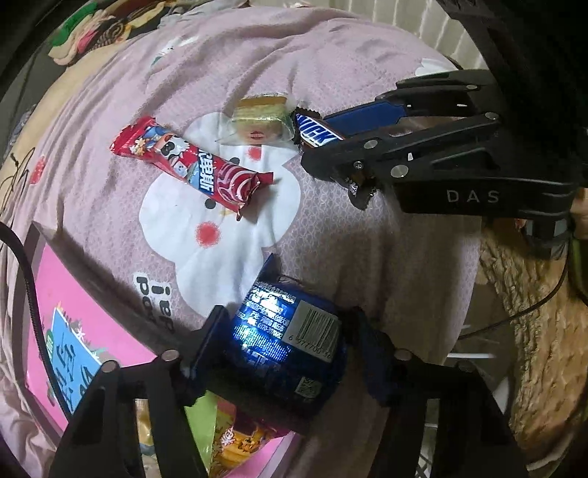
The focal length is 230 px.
Query: How far is the point at (x=412, y=95) from me, looking through this camera? Use meters. Use a full sentence.
Result: The camera is separated from the point at (x=412, y=95) by 0.099 meters.
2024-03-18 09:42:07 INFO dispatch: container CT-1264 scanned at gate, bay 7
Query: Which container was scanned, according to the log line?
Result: CT-1264
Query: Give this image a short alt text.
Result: Two grippers handling wrapped snacks on cloth
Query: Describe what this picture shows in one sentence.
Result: Black gripper jaws close around a shiny blue packet above a pinkish patterned cloth, while a second black gripper and some small wrapped snacks are nearby.
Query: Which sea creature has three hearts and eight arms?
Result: An octopus
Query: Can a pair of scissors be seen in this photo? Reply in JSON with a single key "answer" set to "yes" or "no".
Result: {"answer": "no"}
Query: Which is nearer in depth, the point at (x=400, y=161) or the point at (x=167, y=339)? Use a full sentence.
Result: Depth-wise, of the point at (x=400, y=161) and the point at (x=167, y=339), the nearer is the point at (x=400, y=161).
Query: Compared to the point at (x=436, y=206), how much farther from the lens is the point at (x=271, y=353)? Use meters. Use a full sentence.
Result: The depth offset of the point at (x=271, y=353) relative to the point at (x=436, y=206) is 0.033 meters.
Query: Guess how far the blue snack packet located at (x=290, y=342) is from the lens. Use meters. Use a full sentence.
Result: Seen from the camera, the blue snack packet located at (x=290, y=342) lies at a depth of 0.100 meters.
